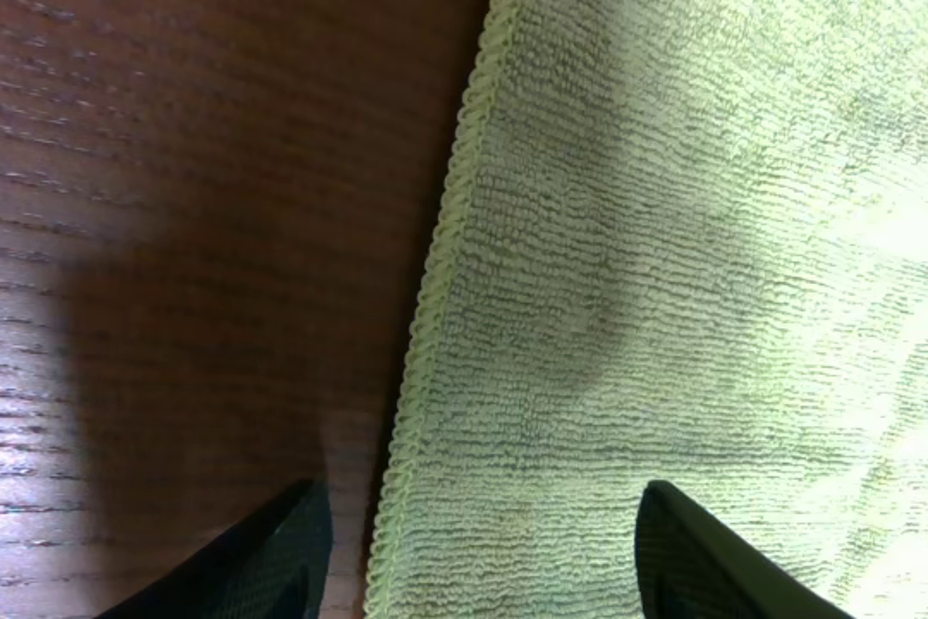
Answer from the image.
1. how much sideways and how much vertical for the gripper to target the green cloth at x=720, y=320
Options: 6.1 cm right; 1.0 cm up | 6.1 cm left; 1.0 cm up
6.1 cm right; 1.0 cm up
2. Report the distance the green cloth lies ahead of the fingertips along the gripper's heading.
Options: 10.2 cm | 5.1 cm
5.1 cm
